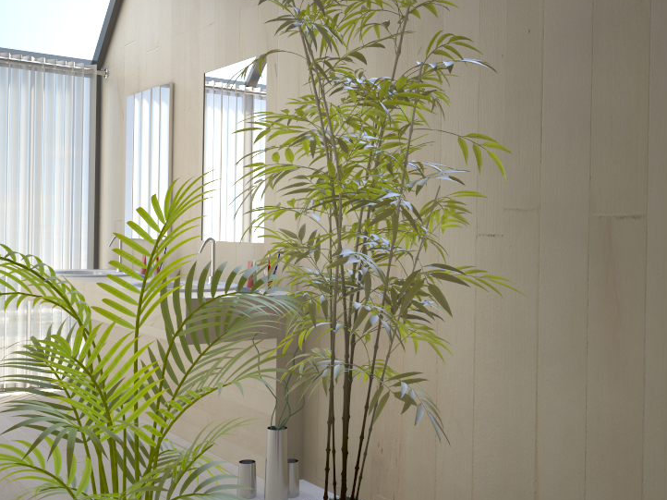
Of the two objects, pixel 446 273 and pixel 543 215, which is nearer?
pixel 446 273

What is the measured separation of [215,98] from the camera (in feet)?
13.6

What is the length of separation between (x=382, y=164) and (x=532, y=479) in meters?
1.04

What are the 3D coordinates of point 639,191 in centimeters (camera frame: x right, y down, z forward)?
(80, -15, 209)

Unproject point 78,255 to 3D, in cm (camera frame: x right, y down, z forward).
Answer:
(-164, 3, 539)

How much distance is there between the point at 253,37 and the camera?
150 inches

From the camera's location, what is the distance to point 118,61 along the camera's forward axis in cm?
529

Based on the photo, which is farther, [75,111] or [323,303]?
[75,111]

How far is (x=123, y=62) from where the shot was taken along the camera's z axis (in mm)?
5223

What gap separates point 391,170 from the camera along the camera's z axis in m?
2.00

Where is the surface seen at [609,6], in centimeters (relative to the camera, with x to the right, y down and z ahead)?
(75, -66, 217)

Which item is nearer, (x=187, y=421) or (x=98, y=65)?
(x=187, y=421)

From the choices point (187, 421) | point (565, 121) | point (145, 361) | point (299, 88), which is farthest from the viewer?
point (145, 361)

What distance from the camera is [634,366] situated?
2.10m

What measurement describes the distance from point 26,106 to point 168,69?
1.14 metres

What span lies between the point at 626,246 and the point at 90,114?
4155mm

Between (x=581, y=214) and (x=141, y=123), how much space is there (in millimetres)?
3283

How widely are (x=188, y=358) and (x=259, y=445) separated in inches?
63.5

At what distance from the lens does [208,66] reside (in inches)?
166

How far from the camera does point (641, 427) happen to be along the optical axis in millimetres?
2086

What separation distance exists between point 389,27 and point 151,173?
7.27 ft

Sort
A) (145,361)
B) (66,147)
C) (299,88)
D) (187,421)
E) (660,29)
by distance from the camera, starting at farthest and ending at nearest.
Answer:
1. (66,147)
2. (145,361)
3. (187,421)
4. (299,88)
5. (660,29)

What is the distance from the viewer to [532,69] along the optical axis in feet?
7.86
